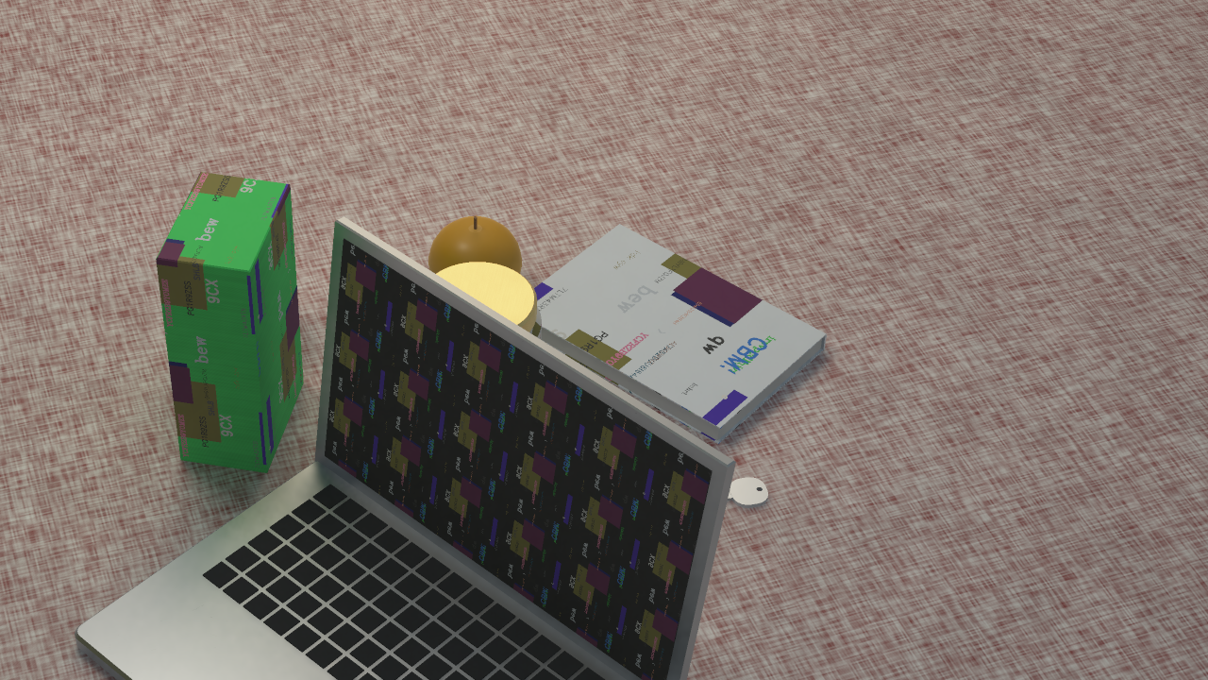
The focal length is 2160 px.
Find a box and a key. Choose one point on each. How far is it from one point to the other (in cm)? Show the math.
Box: pixel (232, 320), depth ≈ 136.6 cm
Key: pixel (748, 492), depth ≈ 145.6 cm
Gap across the image ≈ 35.2 cm
Depth gap = 145.6 - 136.6 = 9.0 cm
Total distance = √(gap across the image² + depth gap²) = √(35.2² + 9.0²) = 36.3 cm
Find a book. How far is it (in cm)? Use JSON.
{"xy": [673, 332], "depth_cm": 155.6}
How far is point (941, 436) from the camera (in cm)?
151.0
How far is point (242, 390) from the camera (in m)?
1.41
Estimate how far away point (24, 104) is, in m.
1.75
